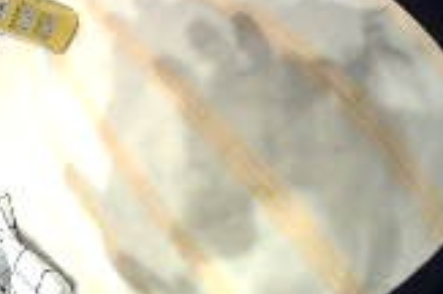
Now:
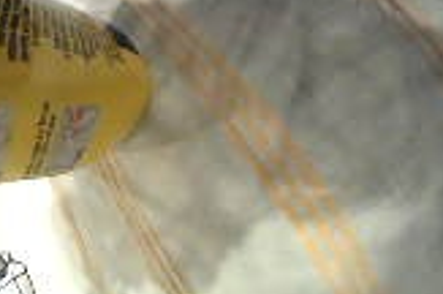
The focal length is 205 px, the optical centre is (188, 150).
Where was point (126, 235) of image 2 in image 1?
[64, 84]
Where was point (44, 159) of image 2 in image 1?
[37, 32]
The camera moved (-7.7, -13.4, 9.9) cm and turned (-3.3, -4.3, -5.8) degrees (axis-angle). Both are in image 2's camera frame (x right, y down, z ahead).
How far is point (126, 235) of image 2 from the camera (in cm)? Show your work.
Match in image 1: (64, 84)
Lens distortion: too large to triangulate
Estimated depth ≈ 9.5 cm
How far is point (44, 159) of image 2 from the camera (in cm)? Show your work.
Match in image 1: (37, 32)
Lens distortion: too large to triangulate
Estimated depth ≈ 5.0 cm
